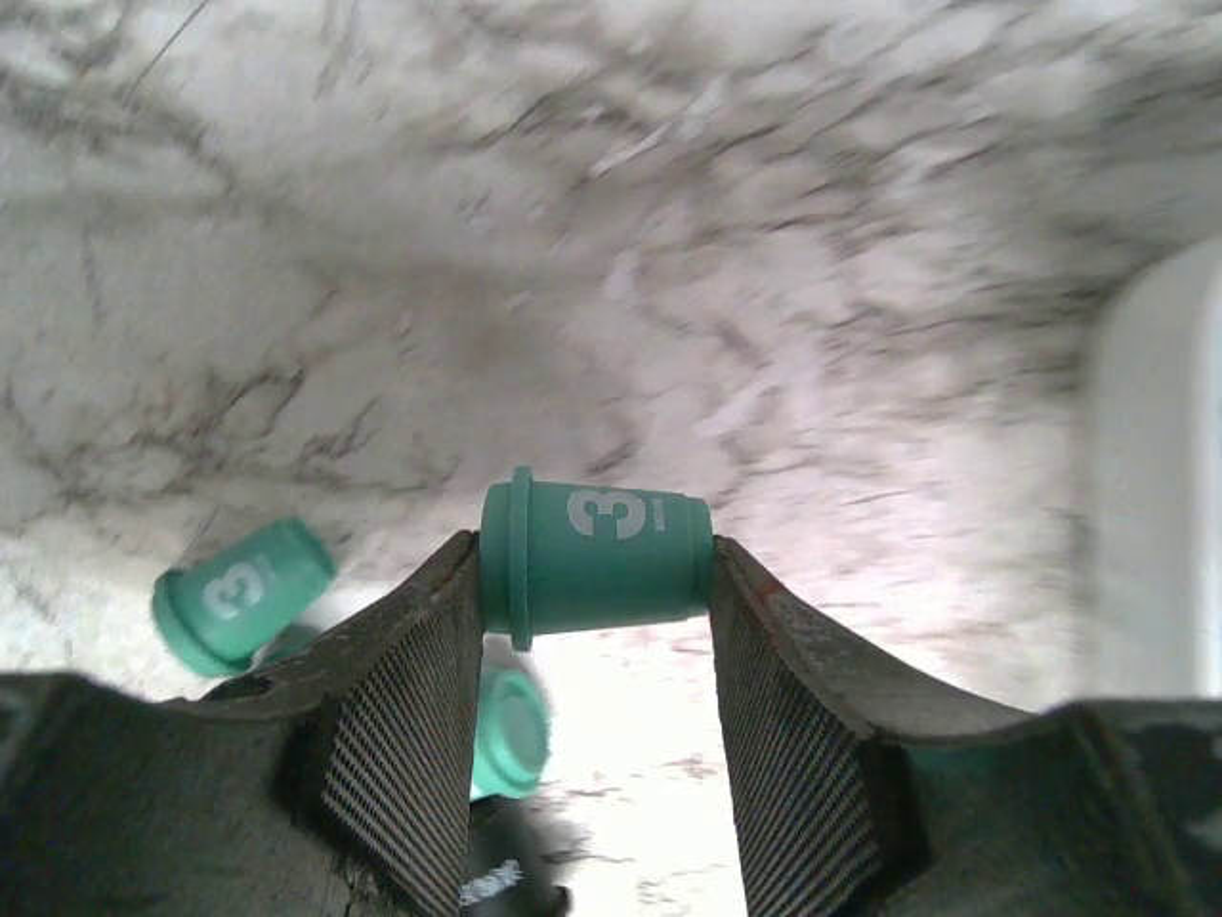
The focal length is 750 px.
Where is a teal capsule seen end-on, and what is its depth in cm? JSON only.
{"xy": [218, 610], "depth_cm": 19.9}
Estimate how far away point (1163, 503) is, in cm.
17.3
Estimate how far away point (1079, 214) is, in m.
0.215
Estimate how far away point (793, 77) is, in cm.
21.7
